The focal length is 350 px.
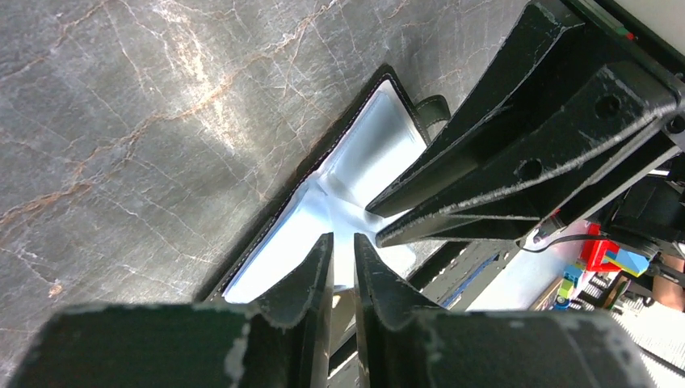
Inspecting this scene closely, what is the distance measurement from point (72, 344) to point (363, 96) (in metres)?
0.170

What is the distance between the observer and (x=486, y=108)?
5.83 inches

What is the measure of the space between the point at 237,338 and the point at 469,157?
0.150 metres

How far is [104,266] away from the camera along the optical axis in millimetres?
133

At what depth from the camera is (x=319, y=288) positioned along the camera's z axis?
8.7cm

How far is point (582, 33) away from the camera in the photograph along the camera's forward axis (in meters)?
0.126

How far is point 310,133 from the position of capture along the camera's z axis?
6.78 inches

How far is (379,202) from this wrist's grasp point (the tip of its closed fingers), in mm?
37

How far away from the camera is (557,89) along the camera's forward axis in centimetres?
13.5

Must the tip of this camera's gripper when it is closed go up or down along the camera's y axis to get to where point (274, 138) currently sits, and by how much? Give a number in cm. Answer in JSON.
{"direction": "up", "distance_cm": 4.4}

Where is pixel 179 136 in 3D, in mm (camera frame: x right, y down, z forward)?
(-64, -23, 132)

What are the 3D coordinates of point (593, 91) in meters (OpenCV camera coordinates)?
(0.081, -0.034, 0.115)

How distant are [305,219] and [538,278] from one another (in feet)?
1.974

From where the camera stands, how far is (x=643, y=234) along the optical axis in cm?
37.9

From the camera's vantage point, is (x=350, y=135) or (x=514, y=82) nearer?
(x=514, y=82)

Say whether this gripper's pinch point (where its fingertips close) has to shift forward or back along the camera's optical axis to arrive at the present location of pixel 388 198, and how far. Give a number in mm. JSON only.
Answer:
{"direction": "forward", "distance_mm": 27}

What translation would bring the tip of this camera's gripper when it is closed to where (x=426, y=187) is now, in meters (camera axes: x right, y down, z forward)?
(0.041, -0.023, 0.024)

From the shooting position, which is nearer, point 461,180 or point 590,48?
point 590,48

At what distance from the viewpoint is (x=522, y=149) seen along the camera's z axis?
5.36 inches

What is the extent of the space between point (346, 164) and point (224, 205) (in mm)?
65

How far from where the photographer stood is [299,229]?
0.601ft

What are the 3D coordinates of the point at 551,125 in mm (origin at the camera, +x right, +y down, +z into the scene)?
(74, -26, 127)

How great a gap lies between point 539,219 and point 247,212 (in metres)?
0.139

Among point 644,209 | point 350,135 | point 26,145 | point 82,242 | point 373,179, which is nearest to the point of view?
point 26,145

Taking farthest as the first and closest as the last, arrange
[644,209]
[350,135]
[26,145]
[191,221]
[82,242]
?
1. [644,209]
2. [350,135]
3. [191,221]
4. [82,242]
5. [26,145]

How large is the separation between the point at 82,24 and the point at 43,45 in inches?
0.47
